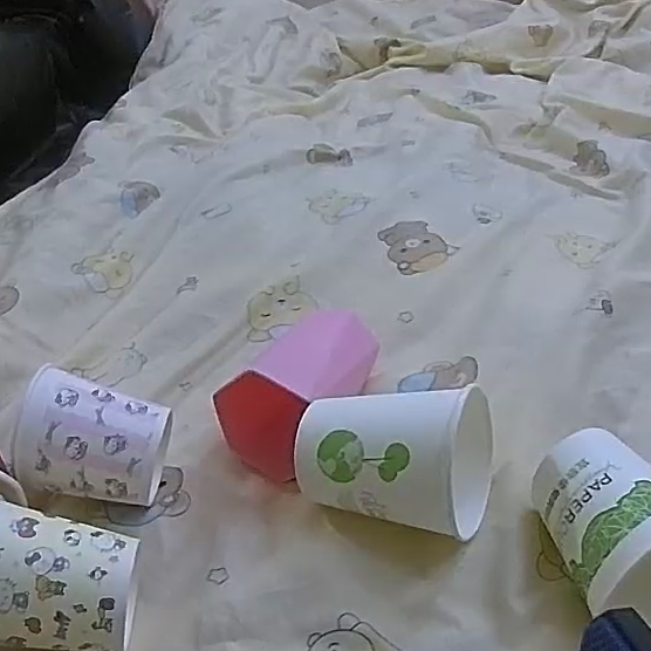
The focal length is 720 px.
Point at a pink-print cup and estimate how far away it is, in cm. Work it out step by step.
Position in the image: (95, 434)
Opposite edges: (15, 424), (164, 453)
Apparent size = √((164 - 15)² + (453 - 424)²) = 152 px
Real size ≈ 7.6 cm
Distance = focal length · real size / apparent size = 720 · 7.6 / 152 = 36.0 cm
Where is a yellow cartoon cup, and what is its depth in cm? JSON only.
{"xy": [54, 577], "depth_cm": 28.2}
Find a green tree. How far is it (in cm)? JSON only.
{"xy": [393, 457], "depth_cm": 31.1}
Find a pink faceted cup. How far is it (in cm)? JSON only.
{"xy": [300, 390], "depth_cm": 35.8}
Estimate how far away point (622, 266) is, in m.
0.465
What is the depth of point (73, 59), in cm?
107.9
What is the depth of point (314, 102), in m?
0.920
